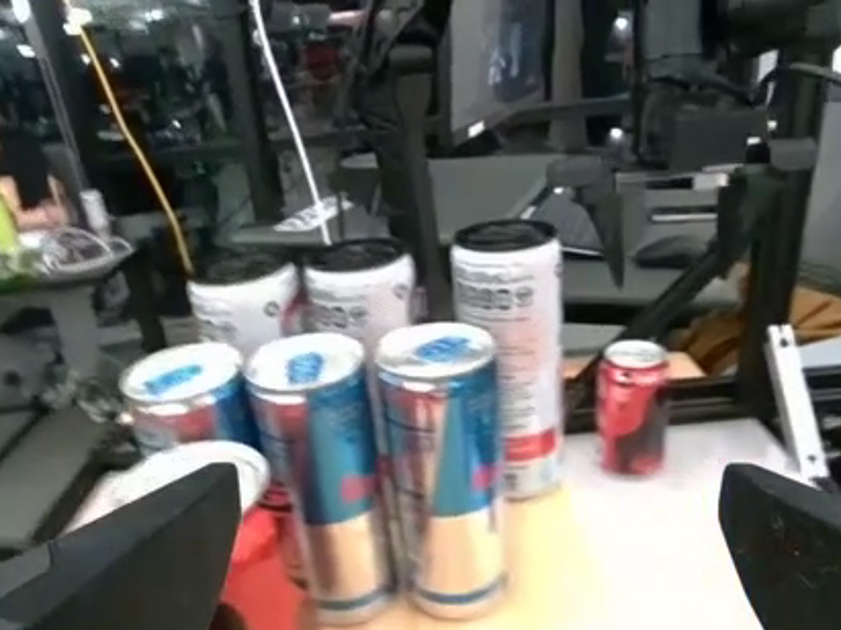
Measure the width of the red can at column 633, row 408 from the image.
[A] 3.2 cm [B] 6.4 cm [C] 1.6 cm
B
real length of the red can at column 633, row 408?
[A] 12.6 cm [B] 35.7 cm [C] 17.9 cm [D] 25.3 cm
A
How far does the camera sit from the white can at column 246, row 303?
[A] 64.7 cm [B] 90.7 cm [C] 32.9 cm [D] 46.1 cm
C
